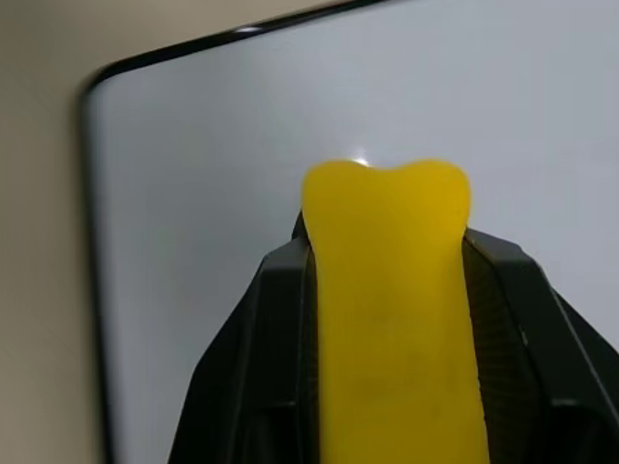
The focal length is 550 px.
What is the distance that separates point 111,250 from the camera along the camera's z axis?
130 mm

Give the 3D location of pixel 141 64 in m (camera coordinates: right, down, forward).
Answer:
(-0.049, -0.049, 0.158)

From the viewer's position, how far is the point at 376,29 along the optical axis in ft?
0.48

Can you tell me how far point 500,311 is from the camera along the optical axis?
0.07 metres

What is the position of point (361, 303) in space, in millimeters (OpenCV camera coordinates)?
(8, 11, 88)

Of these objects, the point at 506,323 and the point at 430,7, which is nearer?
the point at 506,323

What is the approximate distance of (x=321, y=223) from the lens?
3.73 inches

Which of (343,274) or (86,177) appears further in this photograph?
(86,177)

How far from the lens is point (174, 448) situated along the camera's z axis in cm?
6.2

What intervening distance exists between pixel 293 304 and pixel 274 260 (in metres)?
0.02

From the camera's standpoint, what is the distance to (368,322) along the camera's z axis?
87mm

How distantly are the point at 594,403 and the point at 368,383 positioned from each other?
0.03 m

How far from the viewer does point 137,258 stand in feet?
0.42

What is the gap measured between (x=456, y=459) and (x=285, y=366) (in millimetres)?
31

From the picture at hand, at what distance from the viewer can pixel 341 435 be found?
7.9cm

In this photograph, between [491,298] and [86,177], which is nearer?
[491,298]

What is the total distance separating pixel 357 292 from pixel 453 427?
0.98 inches
